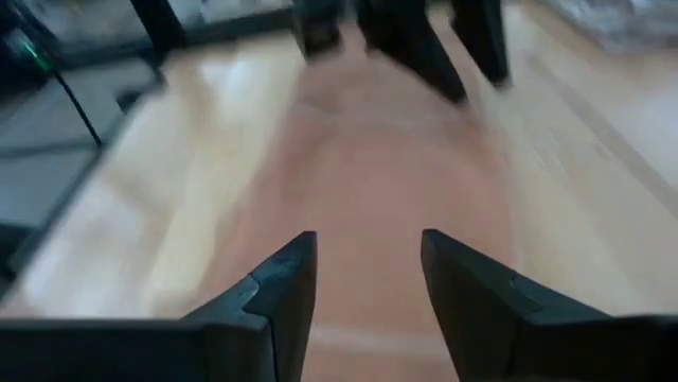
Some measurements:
[INFO] lens-to-surface at (353, 100) distance: 12.9 inches
[INFO] range offset the surface at (415, 67) behind the surface at (523, 348): 6.4 inches
[INFO] sensor-to-surface at (395, 205) distance: 9.0 inches
[INFO] the surface at (621, 194) camera depth: 8.2 inches
